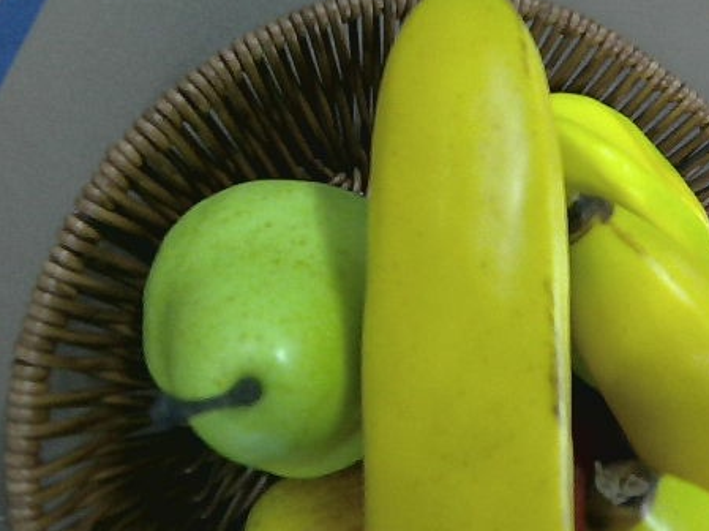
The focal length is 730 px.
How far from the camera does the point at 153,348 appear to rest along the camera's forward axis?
0.512 ft

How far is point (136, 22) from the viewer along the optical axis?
21.1 centimetres

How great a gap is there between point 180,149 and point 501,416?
4.44 inches

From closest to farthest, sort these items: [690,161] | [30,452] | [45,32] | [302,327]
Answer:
[302,327] → [30,452] → [45,32] → [690,161]

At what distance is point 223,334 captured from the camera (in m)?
0.140

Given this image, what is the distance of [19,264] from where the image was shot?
207 mm

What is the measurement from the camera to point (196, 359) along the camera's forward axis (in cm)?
14.2

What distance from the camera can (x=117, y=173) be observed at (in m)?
0.174

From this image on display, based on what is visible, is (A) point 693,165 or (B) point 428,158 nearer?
(B) point 428,158

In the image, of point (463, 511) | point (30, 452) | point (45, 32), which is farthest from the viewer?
point (45, 32)

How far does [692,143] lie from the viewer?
224 mm

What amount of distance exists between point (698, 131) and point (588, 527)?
0.447 feet

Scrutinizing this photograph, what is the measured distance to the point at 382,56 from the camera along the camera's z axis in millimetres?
202

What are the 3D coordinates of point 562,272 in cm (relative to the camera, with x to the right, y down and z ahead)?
(3.3, 0.1, 11.4)

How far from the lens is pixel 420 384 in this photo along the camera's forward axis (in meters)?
0.111

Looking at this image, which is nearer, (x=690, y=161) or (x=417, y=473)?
(x=417, y=473)

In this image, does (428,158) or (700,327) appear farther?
(700,327)

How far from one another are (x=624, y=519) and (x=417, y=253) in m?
0.073

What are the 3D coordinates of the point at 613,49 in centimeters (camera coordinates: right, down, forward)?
(7.7, -6.4, 20.8)

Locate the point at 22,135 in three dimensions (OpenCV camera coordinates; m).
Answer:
(-0.091, -0.036, 0.206)

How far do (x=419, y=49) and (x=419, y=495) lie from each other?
73 millimetres

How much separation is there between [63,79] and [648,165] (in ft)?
0.534

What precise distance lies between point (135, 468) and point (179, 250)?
7.6 centimetres
